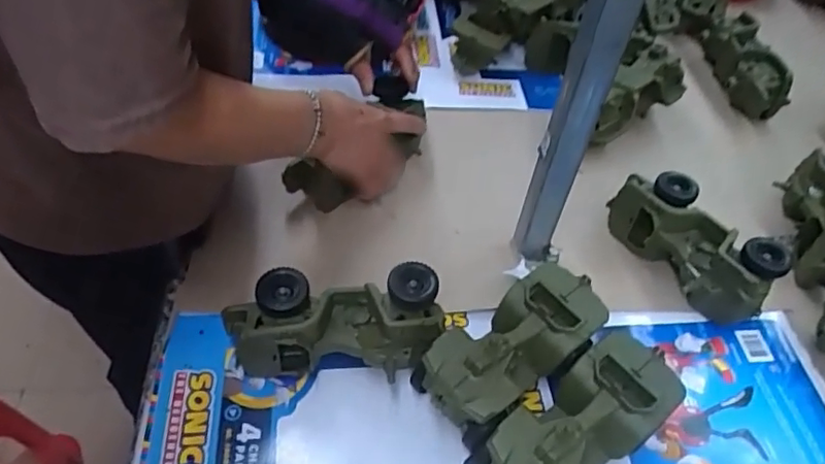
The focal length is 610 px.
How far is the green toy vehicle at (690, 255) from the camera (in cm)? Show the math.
Endpoints: (617, 192), (766, 296)
Real size ≈ 19.1 cm
Apparent size = √((766 - 617)² + (296 - 192)²) = 182 px
Depth = focal length × real size / apparent size = 610 × 19.1 / 182 = 64.0 cm
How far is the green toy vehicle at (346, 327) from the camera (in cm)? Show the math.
Endpoints: (225, 330), (445, 320)
Real size ≈ 19.6 cm
Apparent size = √((445 - 225)² + (330 - 320)²) = 220 px
Depth = focal length × real size / apparent size = 610 × 19.6 / 220 = 54.3 cm
